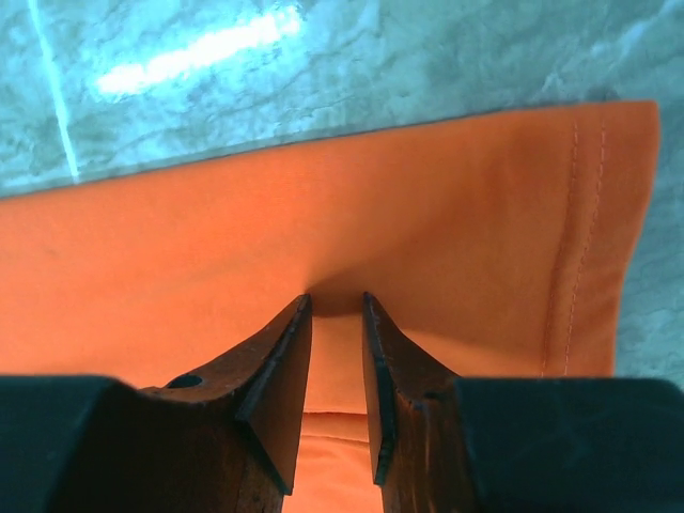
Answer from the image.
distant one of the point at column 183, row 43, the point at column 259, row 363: The point at column 183, row 43.
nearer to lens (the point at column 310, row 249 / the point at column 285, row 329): The point at column 285, row 329.
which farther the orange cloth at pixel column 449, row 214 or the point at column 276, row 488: The orange cloth at pixel column 449, row 214.
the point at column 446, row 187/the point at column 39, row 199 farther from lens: The point at column 39, row 199.
